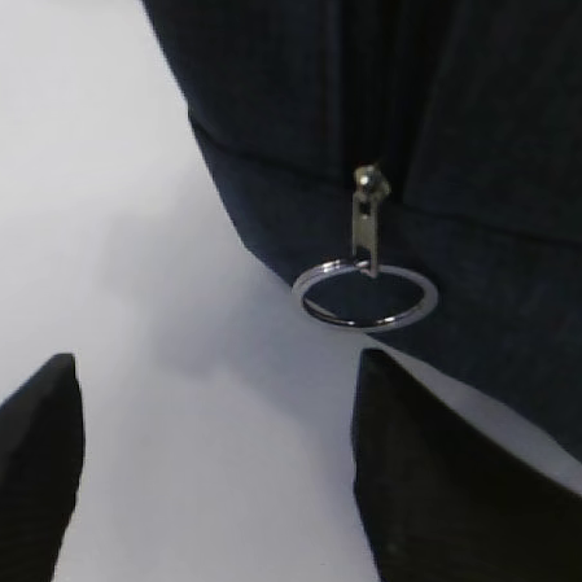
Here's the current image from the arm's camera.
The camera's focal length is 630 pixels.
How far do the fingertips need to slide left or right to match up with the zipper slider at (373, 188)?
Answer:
2.6 centimetres to the right
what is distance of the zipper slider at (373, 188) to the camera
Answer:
10.4 centimetres
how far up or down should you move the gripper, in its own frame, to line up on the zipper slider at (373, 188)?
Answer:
4.1 centimetres up
